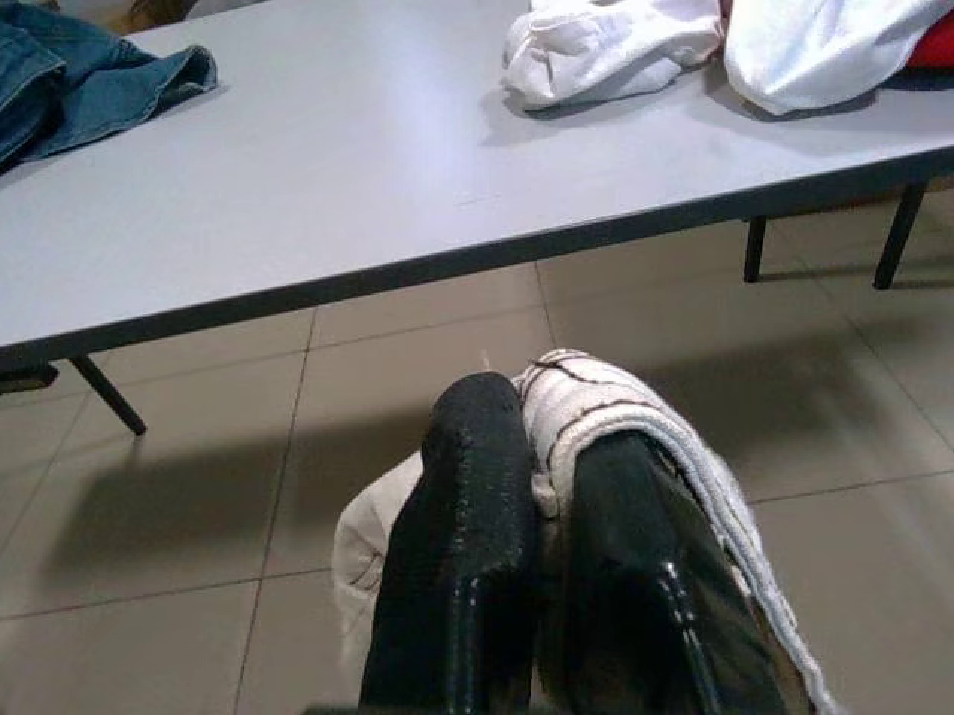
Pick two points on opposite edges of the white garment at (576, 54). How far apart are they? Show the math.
Actual size ≈ 12.5 cm
Edge pixels: (504, 54), (710, 54)
Size in pixels = 710 − 504 = 206 px
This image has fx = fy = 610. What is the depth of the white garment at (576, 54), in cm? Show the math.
Depth = focal length × actual size / size in pixels = 610 × 12.5 / 206 = 37.0 cm
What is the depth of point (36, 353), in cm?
32.1
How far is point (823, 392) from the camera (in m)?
1.010
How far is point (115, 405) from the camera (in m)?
1.204
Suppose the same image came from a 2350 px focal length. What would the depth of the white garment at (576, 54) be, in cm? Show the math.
Depth = focal length × actual size / size in pixels = 2350 × 12.5 / 206 = 142.6 cm
